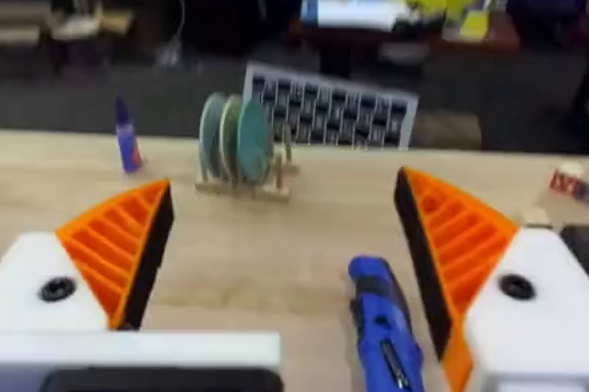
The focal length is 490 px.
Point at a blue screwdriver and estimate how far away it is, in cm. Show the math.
Position in the image: (388, 348)
Edges: (358, 334), (409, 324)
Size in the image = √((409 − 358)² + (334 − 324)²) = 52 px
Actual size ≈ 4.8 cm
Distance = focal length × actual size ÷ size in the image = 490 × 4.8 ÷ 52 = 45.2 cm
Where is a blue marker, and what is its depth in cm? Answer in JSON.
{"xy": [127, 139], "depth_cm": 67.4}
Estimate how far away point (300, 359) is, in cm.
45.4
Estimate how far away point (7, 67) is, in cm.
320.6
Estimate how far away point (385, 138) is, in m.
1.63
